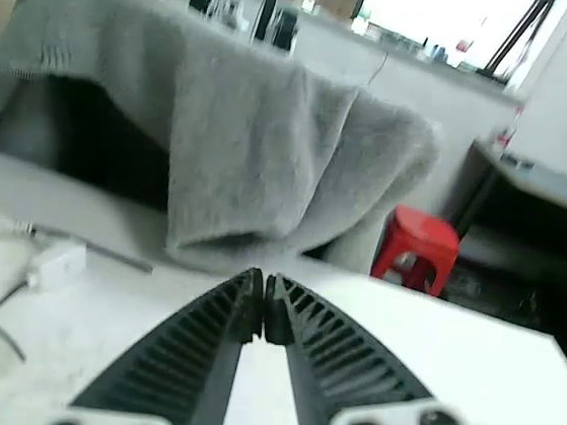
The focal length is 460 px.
[request] Depth estimate for the plug at pixel [58, 261], please. In inches, please. Format: JSON
[reply] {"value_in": 16.2}
[request] In terms of distance from the camera, by what margin does the point at [458, 61] exceed the point at [12, 231] in inches? Format: JSON
[reply] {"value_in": 84.7}
[request] what is distance of the point at [541, 80] to the camera
In inches, please. Format: JSON
[reply] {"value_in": 98.3}
